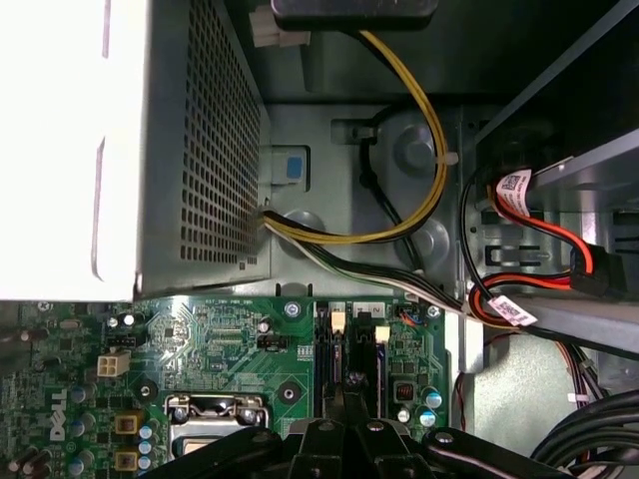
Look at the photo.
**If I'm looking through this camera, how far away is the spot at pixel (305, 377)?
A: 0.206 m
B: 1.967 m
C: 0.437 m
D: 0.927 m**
A

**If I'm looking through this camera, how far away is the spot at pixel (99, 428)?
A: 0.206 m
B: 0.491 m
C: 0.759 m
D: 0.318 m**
A

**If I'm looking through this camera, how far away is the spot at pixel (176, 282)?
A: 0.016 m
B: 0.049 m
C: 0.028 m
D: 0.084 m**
D

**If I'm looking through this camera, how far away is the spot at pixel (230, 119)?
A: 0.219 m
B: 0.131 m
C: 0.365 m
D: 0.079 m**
B

